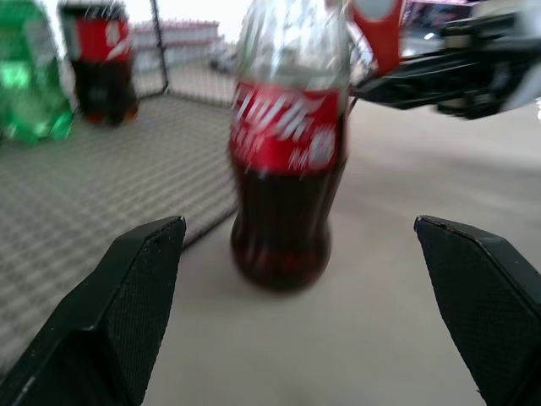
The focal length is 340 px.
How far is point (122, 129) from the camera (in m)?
0.361
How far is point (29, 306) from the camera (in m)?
0.163
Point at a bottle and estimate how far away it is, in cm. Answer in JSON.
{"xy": [288, 148], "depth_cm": 14.2}
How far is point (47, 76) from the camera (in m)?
0.300
